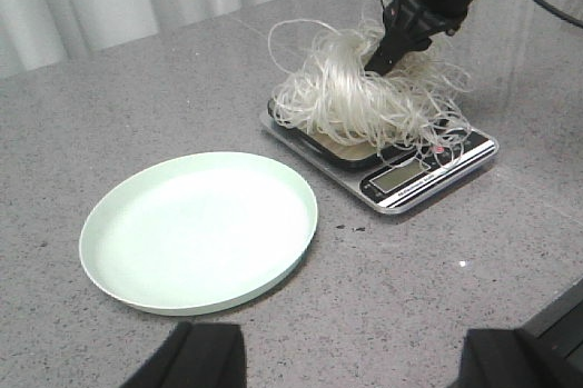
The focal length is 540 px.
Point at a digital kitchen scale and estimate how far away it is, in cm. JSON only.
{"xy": [389, 182], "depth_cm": 46.0}
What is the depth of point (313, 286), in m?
0.405
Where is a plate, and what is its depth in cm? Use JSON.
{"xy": [196, 235], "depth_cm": 44.2}
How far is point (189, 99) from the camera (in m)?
0.618
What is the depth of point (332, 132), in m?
0.483
